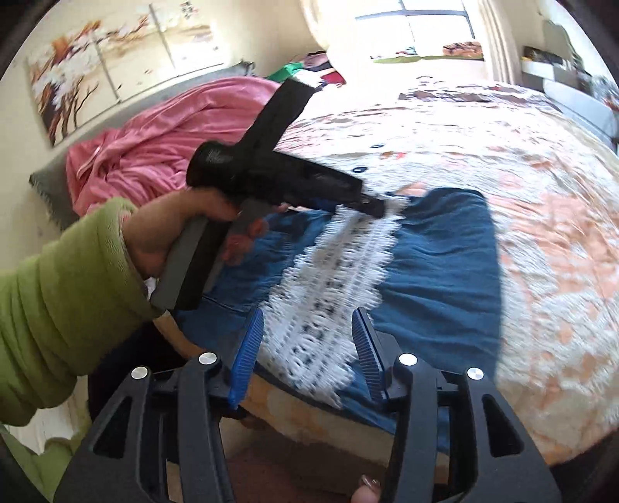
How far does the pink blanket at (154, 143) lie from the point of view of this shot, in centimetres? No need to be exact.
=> Approximately 63 centimetres.
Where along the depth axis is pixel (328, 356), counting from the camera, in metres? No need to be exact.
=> Close to 0.14 metres.
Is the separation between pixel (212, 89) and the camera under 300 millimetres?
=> Nope.
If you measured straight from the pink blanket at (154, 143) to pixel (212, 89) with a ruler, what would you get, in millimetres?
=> I'd say 311 millimetres.
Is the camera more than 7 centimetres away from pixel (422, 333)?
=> Yep.
